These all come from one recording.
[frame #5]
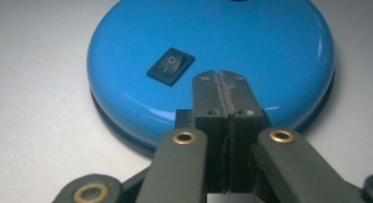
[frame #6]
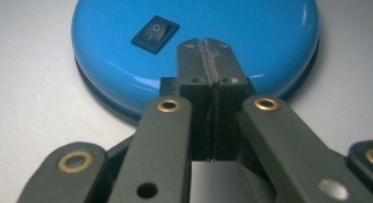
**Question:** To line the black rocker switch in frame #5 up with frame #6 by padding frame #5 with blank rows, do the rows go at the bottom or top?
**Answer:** Bottom.

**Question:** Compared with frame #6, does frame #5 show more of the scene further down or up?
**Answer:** Up.

